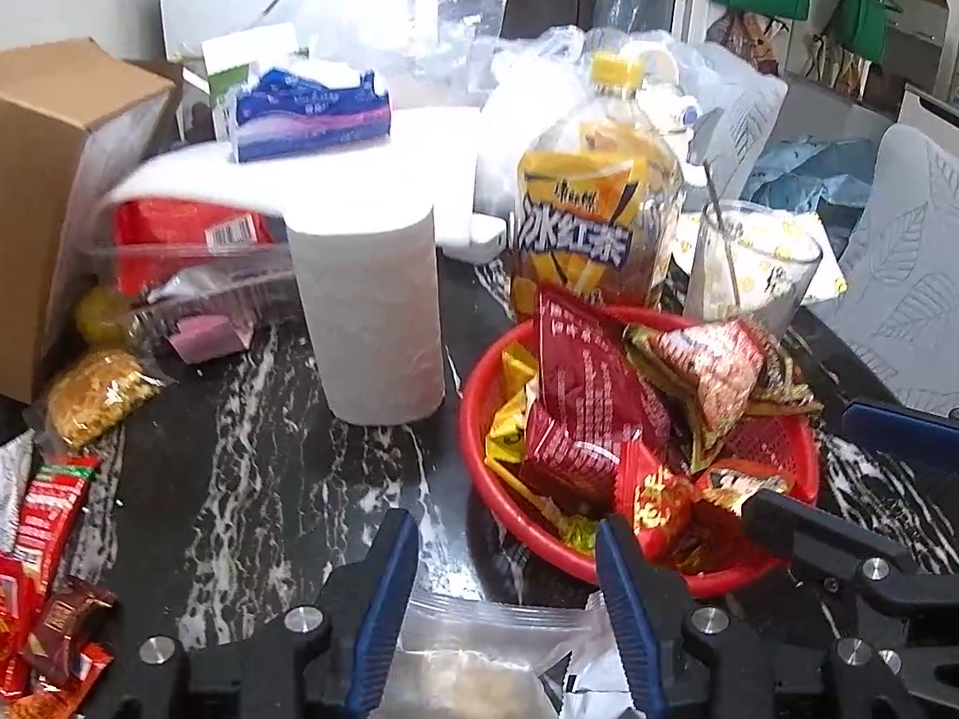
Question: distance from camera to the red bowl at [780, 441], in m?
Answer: It's roughly 0.232 m from the lens.

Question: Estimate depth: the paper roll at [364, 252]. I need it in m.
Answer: About 0.217 m from the camera.

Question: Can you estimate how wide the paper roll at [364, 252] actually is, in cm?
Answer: Something like 7.0 cm.

